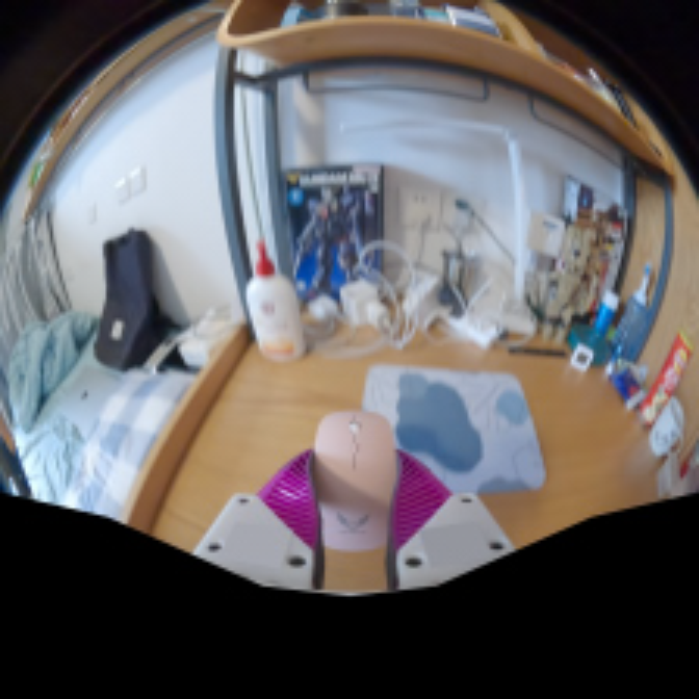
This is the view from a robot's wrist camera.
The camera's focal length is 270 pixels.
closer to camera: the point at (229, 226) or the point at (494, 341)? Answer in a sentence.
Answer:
The point at (229, 226) and the point at (494, 341) differ in depth, and the closer of them is the point at (229, 226).
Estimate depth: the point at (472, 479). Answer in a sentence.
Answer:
In camera coordinates, the point at (472, 479) has a depth of 11.8 inches.
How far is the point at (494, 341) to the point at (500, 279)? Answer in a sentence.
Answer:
The distance from the point at (494, 341) to the point at (500, 279) is 7.8 inches.
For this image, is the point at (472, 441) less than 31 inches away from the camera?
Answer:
Yes.
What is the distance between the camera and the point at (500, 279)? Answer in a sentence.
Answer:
The distance from the camera to the point at (500, 279) is 23.4 inches.
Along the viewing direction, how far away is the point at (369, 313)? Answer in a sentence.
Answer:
The distance from the camera to the point at (369, 313) is 21.5 inches.
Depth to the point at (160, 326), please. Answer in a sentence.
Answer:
In this image, the depth of the point at (160, 326) is roughly 32.0 inches.
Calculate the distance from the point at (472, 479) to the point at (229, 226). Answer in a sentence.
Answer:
The real-world distance between the point at (472, 479) and the point at (229, 226) is approximately 20.5 inches.
